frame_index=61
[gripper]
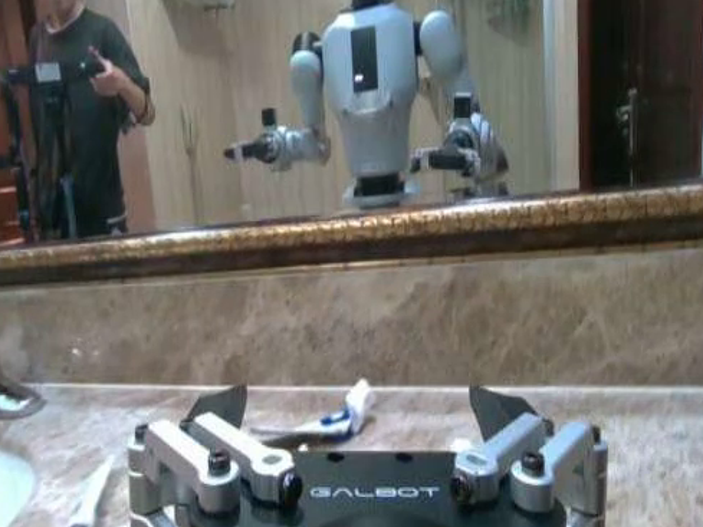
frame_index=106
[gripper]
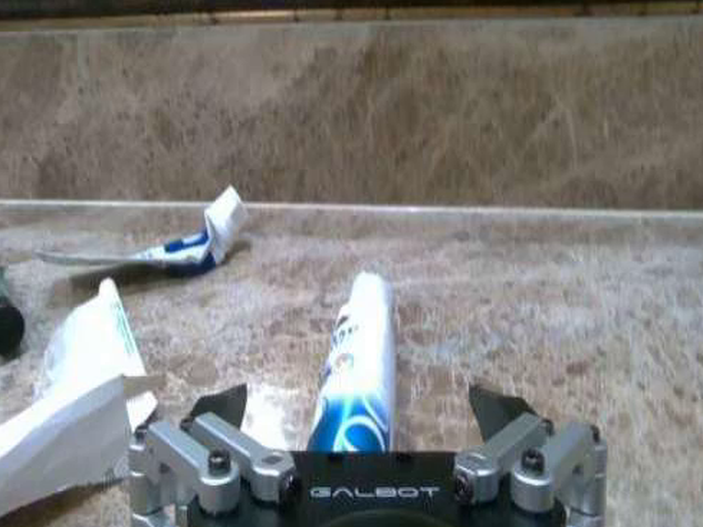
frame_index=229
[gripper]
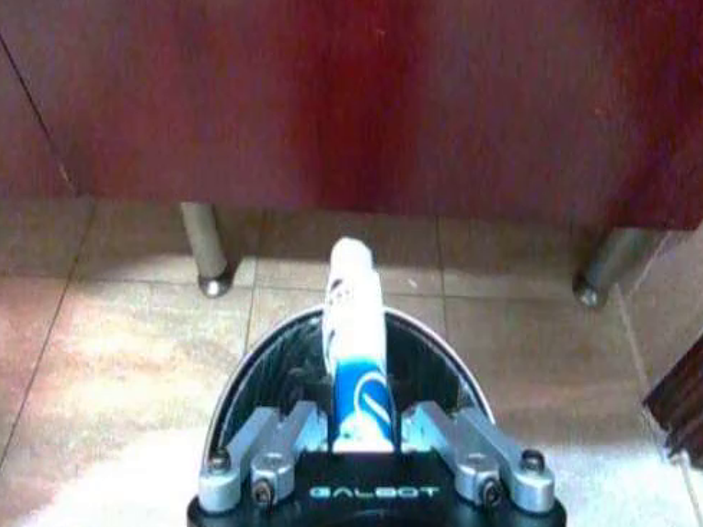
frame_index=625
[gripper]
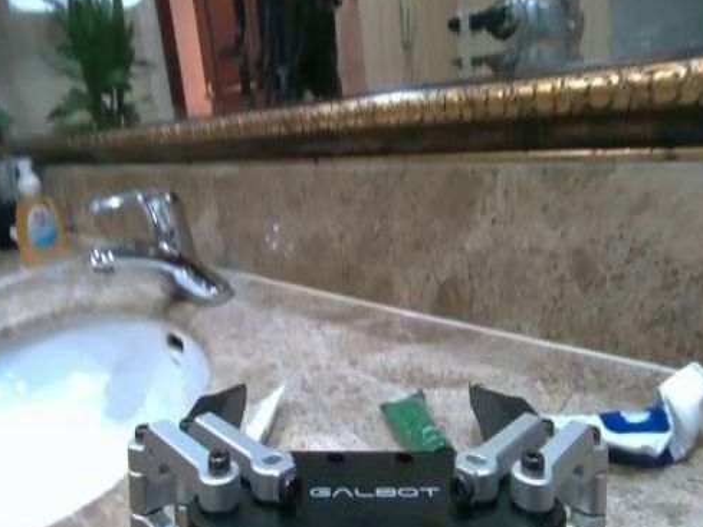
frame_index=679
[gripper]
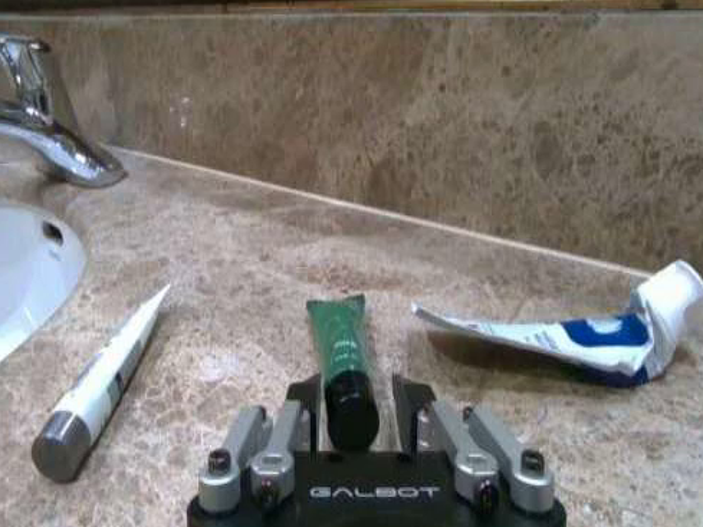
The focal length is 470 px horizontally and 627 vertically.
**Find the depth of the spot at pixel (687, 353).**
approx. 25.4 centimeters

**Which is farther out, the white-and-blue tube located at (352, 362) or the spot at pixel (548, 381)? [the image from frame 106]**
the spot at pixel (548, 381)

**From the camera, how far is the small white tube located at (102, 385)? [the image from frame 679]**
approx. 23.4 centimeters

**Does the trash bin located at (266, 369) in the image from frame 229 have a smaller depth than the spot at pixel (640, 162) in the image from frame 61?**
yes

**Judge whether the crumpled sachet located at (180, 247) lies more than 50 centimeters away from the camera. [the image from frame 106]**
no

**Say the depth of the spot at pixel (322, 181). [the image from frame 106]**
approx. 42.0 centimeters

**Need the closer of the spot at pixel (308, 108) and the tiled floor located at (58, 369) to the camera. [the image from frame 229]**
the spot at pixel (308, 108)

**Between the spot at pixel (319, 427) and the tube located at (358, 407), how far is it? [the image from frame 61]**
approx. 4.8 centimeters

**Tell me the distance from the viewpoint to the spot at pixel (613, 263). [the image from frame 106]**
approx. 34.7 centimeters

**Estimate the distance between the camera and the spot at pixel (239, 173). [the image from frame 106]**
approx. 42.4 centimeters

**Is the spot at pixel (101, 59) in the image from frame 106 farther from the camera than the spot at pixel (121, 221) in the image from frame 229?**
no

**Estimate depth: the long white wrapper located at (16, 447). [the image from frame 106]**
approx. 19.2 centimeters

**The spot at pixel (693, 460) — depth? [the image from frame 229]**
approx. 62.3 centimeters

